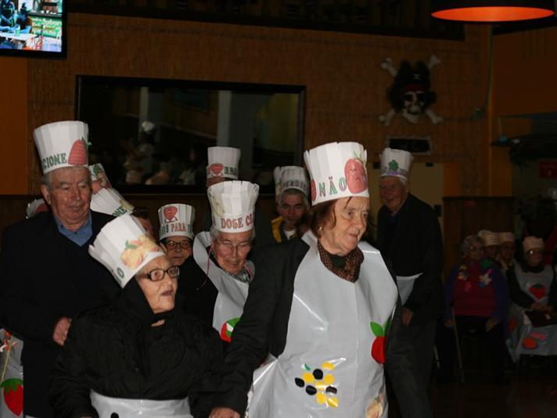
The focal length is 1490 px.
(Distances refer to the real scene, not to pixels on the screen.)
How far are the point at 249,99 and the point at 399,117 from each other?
1766 millimetres

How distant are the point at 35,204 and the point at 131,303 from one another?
4.73 metres

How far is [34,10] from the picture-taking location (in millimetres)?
11565

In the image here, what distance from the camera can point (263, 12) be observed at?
46.5 feet

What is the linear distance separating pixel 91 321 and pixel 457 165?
39.0ft

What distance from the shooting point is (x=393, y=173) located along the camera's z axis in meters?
8.16

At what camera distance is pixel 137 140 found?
13448 mm

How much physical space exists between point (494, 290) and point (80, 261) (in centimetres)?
761

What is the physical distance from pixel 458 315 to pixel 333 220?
7791mm

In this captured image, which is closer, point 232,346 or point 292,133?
point 232,346

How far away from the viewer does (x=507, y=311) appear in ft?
39.8

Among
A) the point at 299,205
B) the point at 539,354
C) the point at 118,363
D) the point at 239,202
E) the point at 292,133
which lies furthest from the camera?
the point at 292,133

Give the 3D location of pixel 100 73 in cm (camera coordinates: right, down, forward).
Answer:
(-157, -120, 1315)

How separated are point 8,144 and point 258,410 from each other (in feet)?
28.4

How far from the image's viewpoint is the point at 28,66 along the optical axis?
42.2 feet

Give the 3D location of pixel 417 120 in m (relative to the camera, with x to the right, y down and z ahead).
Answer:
(1.42, -0.90, 15.22)

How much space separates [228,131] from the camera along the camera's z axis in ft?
46.3

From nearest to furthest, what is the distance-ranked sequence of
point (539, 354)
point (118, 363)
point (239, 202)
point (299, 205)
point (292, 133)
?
point (118, 363), point (239, 202), point (299, 205), point (539, 354), point (292, 133)

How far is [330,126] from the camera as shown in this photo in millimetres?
14701

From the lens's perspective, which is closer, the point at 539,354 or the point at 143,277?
the point at 143,277

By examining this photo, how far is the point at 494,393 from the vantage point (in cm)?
1122

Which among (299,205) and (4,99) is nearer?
(299,205)

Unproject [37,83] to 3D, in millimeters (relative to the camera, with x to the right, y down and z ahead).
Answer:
(-2083, -1084, 12862)
